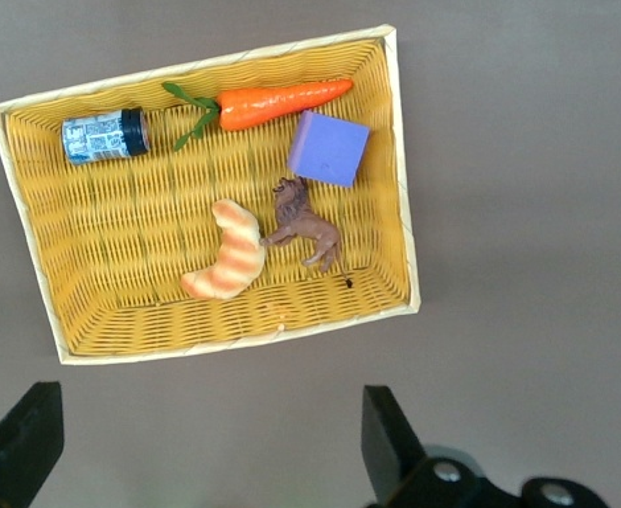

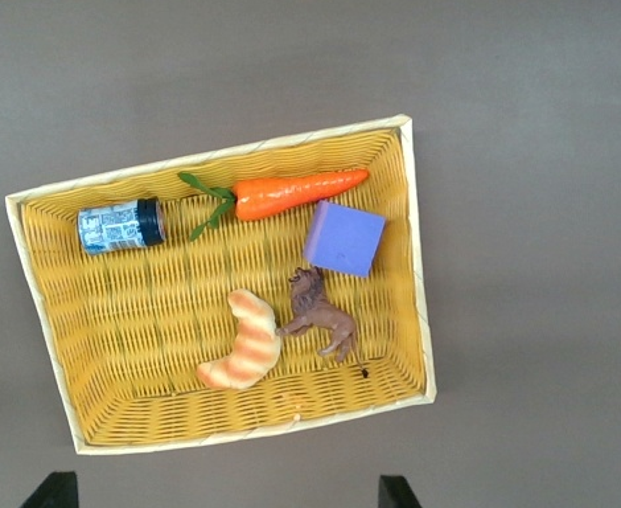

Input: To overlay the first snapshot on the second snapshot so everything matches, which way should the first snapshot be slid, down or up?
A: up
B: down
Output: B: down
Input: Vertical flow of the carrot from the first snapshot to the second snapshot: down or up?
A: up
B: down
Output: B: down
